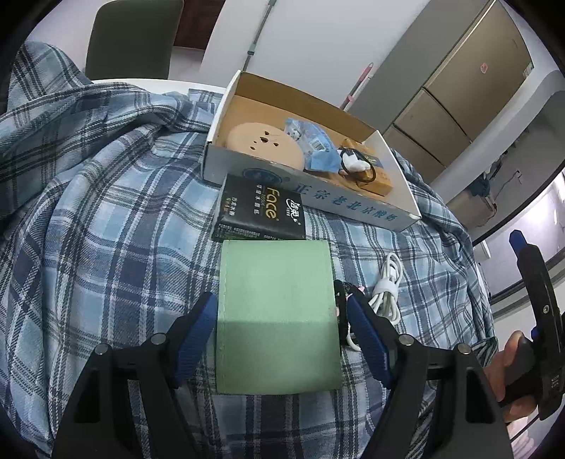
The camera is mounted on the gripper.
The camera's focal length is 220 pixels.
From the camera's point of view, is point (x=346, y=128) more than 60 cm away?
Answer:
Nope
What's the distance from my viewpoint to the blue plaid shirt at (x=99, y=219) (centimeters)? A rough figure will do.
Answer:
11 cm
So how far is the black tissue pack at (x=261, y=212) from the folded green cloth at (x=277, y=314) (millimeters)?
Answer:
71 mm
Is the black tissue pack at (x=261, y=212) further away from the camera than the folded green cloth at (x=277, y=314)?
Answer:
Yep
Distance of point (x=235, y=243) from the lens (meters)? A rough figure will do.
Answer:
0.14 m
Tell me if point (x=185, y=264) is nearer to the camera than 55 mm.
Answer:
Nope
